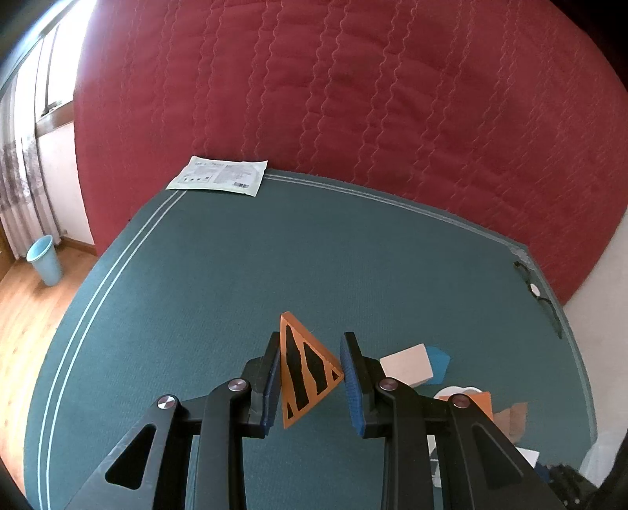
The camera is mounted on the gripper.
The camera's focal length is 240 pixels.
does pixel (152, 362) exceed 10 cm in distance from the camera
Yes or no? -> Yes
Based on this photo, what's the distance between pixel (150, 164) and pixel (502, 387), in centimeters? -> The distance is about 66.7 cm.
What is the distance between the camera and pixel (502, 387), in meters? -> Close to 0.183 m.
